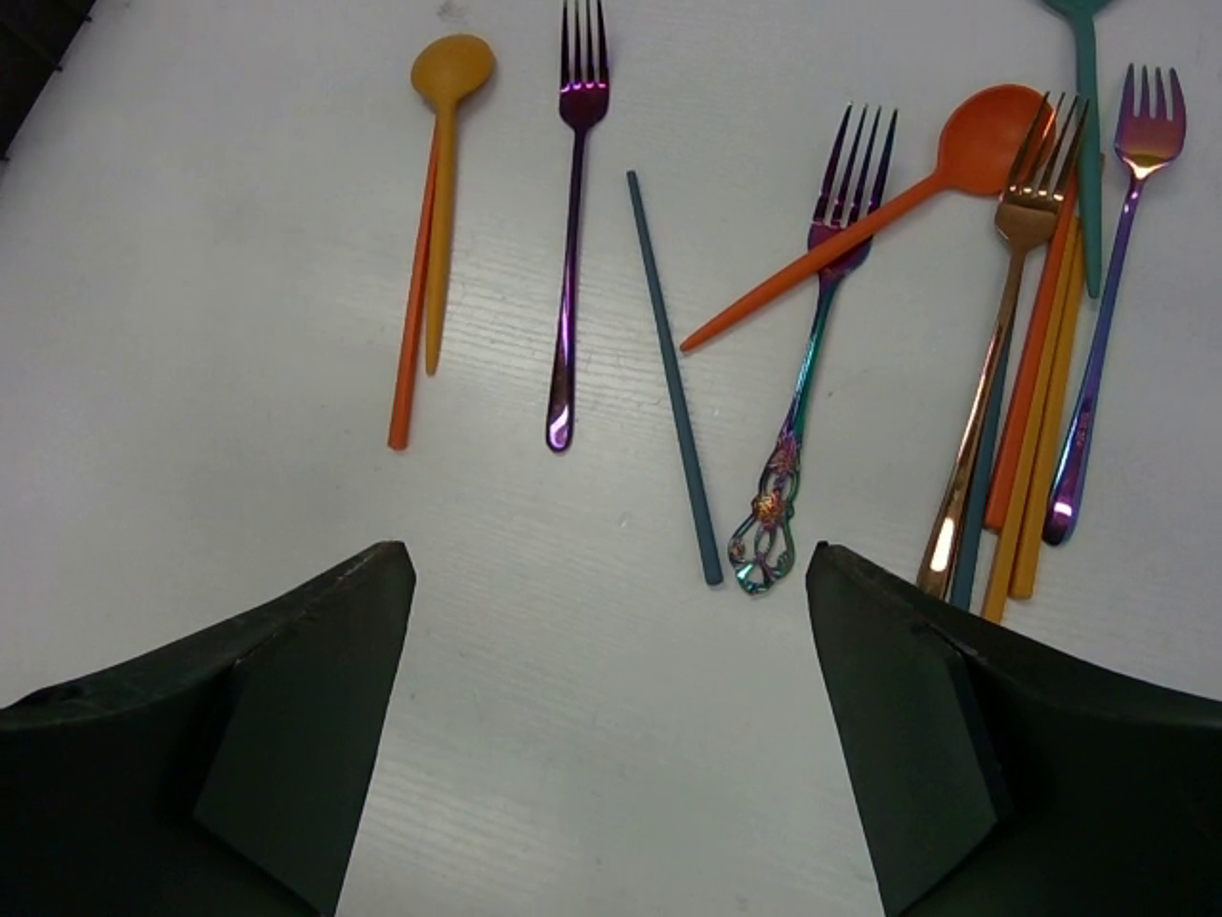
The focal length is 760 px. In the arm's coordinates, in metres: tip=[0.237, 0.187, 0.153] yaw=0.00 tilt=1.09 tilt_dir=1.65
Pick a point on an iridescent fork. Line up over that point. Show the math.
Iridescent fork: pixel (766, 562)
Spot straight below the gripper: (671, 594)
Gap right in the picture ≈ 0.038 m
Gap up in the picture ≈ 0.012 m
Picture right, in the arm's axes = (cos(yaw), sin(yaw)) = (cos(0.00), sin(0.00)) = (1.000, 0.000)
Picture up, in the arm's axes = (-sin(yaw), cos(yaw)) = (0.000, 1.000)
Move = gap right * picture right + gap up * picture up = 0.038 * (1.000, 0.000) + 0.012 * (0.000, 1.000) = (0.038, 0.012) m
Target = tip + move = (0.237, 0.187) + (0.038, 0.012) = (0.275, 0.199) m
Distance to move = sqrt(0.038^2 + 0.012^2) = 0.040 m
Lined up to begin with (within 0.02 m)? 0.040 >= 0.02, so no
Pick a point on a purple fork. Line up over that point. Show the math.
Purple fork: pixel (583, 81)
Spot straight below the gripper: (671, 594)
Gap right in the picture ≈ -0.034 m
Gap up in the picture ≈ 0.236 m
Picture right, in the arm's axes = (cos(yaw), sin(yaw)) = (cos(0.00), sin(0.00)) = (1.000, 0.000)
Picture up, in the arm's axes = (-sin(yaw), cos(yaw)) = (0.000, 1.000)
Move = gap right * picture right + gap up * picture up = -0.034 * (1.000, 0.000) + 0.236 * (0.000, 1.000) = (-0.034, 0.236) m
Target = tip + move = (0.237, 0.187) + (-0.034, 0.236) = (0.203, 0.423) m
Distance to move = sqrt((-0.034)^2 + 0.236^2) = 0.238 m
Lined up to begin with (within 0.02 m)? 0.238 >= 0.02, so no
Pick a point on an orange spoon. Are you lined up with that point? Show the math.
Orange spoon: pixel (986, 128)
Spot straight below the gripper: (671, 594)
Gap right in the picture ≈ 0.136 m
Gap up in the picture ≈ 0.186 m
Picture right, in the arm's axes = (cos(yaw), sin(yaw)) = (cos(0.00), sin(0.00)) = (1.000, 0.000)
Picture up, in the arm's axes = (-sin(yaw), cos(yaw)) = (0.000, 1.000)
Move = gap right * picture right + gap up * picture up = 0.136 * (1.000, 0.000) + 0.186 * (0.000, 1.000) = (0.136, 0.186) m
Target = tip + move = (0.237, 0.187) + (0.136, 0.186) = (0.373, 0.373) m
Distance to move = sqrt(0.136^2 + 0.186^2) = 0.230 m
Lined up (within 0.02 m)? 0.230 >= 0.02, so no
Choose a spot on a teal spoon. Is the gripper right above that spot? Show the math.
Teal spoon: pixel (1093, 170)
Spot straight below the gripper: (671, 594)
Gap right in the picture ≈ 0.173 m
Gap up in the picture ≈ 0.163 m
Picture right, in the arm's axes = (cos(yaw), sin(yaw)) = (cos(0.00), sin(0.00)) = (1.000, 0.000)
Picture up, in the arm's axes = (-sin(yaw), cos(yaw)) = (0.000, 1.000)
Move = gap right * picture right + gap up * picture up = 0.173 * (1.000, 0.000) + 0.163 * (0.000, 1.000) = (0.173, 0.163) m
Target = tip + move = (0.237, 0.187) + (0.173, 0.163) = (0.410, 0.350) m
Distance to move = sqrt(0.173^2 + 0.163^2) = 0.238 m
Lined up (within 0.02 m)? 0.238 >= 0.02, so no
